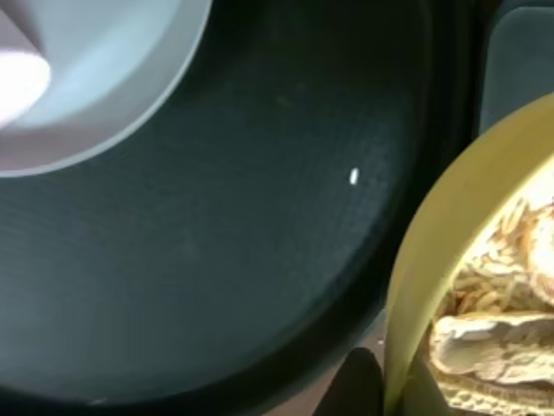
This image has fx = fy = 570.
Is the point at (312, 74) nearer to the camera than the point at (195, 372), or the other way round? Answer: the point at (312, 74)
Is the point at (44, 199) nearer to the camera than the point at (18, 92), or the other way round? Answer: the point at (18, 92)
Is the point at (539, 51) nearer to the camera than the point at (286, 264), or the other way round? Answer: the point at (539, 51)
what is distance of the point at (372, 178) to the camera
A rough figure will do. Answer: 239 mm
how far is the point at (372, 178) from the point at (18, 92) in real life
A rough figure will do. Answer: 140 mm
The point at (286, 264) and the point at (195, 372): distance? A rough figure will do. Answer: 70 mm
